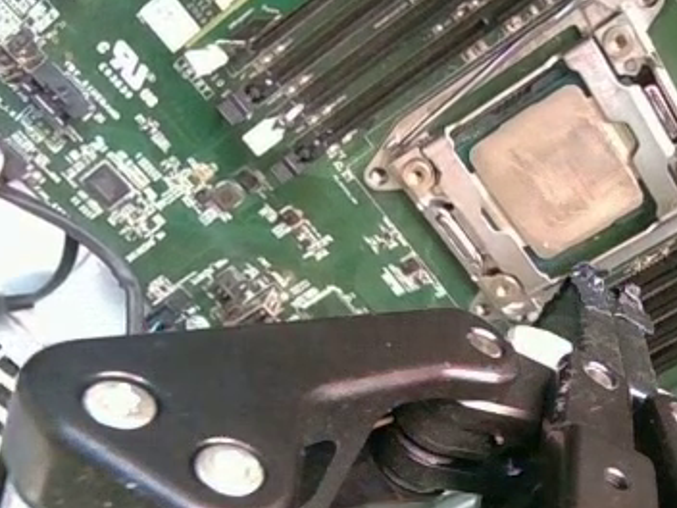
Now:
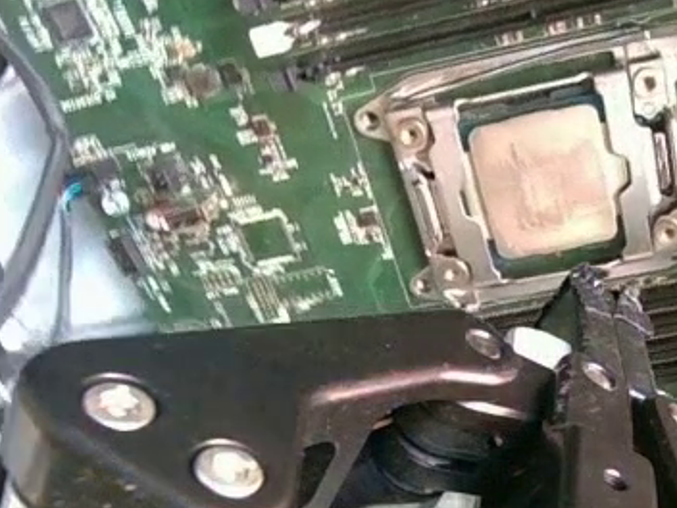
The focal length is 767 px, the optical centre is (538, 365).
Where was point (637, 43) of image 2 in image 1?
[595, 7]
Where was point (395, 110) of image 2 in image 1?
[396, 158]
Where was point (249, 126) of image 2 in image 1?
[279, 219]
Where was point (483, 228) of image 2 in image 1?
[515, 237]
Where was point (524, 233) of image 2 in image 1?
[555, 229]
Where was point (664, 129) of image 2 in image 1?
[653, 80]
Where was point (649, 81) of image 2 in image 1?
[619, 40]
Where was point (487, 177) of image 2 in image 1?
[501, 189]
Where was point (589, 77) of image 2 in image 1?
[560, 58]
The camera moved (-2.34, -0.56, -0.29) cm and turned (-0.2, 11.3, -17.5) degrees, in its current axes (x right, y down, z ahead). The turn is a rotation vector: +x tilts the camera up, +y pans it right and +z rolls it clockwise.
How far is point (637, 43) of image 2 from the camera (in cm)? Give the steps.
In image 1: (595, 7)
Lens distortion: small
With the camera's turn undone = (595, 7) rotated by (0.2, -11.3, 17.5) degrees = (551, 18)
Shift in x = 551 - 637 = -86 px
Pixels from centre = 551 - 538 = 13 px
Depth = (focal length × move right - pixels from centre × move ahead) / shift = (767 × (-2.34) - 13 × (-0.29)) / (-86) = (-1794.78 - (-3.77)) / (-86) = -1791.01 / (-86) = 20.8 cm
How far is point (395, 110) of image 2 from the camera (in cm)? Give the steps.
In image 1: (396, 158)
Lens distortion: small
With the camera's turn undone = (396, 158) rotated by (0.2, -11.3, 17.5) degrees = (309, 86)
Shift in x = 309 - 395 = -86 px
Pixels from centre = 309 - 538 = -229 px
Depth = (focal length × move right - pixels from centre × move ahead) / shift = (767 × (-2.34) - (-229) × (-0.29)) / (-86) = (-1794.78 - 66.41) / (-86) = -1861.19 / (-86) = 21.6 cm
